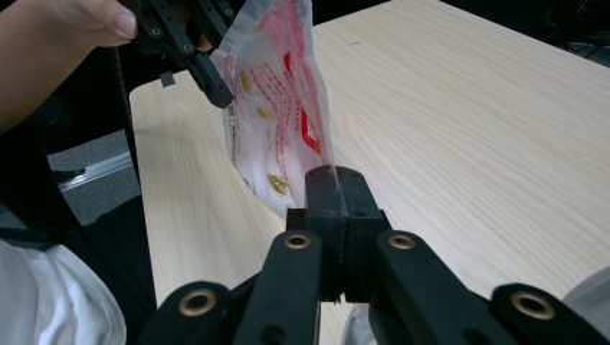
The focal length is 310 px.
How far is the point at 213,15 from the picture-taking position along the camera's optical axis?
24.9 centimetres

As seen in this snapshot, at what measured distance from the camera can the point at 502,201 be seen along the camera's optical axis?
29.4cm

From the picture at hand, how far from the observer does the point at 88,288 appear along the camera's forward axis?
333 millimetres

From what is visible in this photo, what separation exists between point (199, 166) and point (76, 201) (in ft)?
3.665

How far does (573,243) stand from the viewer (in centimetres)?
26.0

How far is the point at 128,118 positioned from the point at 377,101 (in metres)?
0.354

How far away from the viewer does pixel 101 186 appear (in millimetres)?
1236

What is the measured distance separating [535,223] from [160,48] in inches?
13.60

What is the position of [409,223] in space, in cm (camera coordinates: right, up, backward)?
(9.8, -4.8, -29.2)

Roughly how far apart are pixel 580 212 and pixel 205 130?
0.419m

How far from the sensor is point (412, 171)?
0.332m

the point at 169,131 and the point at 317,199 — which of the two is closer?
the point at 317,199

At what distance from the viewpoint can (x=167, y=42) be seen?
0.759ft

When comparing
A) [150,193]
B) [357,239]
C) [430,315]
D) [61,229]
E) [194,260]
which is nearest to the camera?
[430,315]

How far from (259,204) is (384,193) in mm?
129

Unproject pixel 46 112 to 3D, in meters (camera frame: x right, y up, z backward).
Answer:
(-0.328, 0.076, -0.394)

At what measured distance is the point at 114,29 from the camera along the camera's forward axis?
232 millimetres

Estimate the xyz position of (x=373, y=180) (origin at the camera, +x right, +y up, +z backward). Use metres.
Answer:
(0.073, -0.008, -0.331)

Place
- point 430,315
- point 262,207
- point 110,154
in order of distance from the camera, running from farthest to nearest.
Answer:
point 110,154
point 262,207
point 430,315

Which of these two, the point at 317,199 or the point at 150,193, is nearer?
the point at 317,199

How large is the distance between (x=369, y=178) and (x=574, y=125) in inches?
9.50

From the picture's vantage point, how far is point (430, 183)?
1.048 feet
